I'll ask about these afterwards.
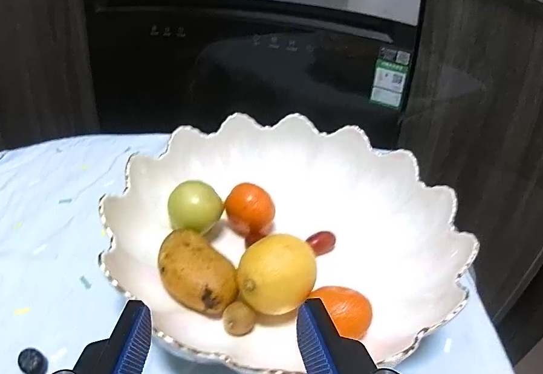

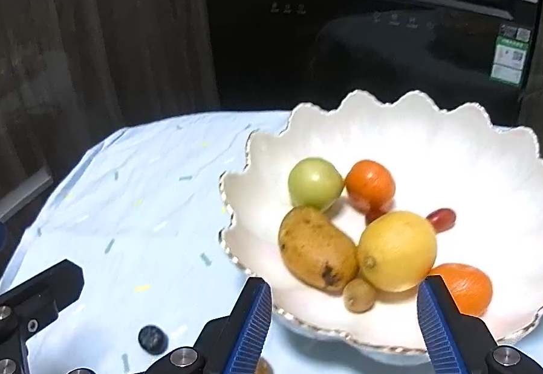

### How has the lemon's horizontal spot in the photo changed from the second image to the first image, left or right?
left

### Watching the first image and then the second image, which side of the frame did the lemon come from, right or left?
left

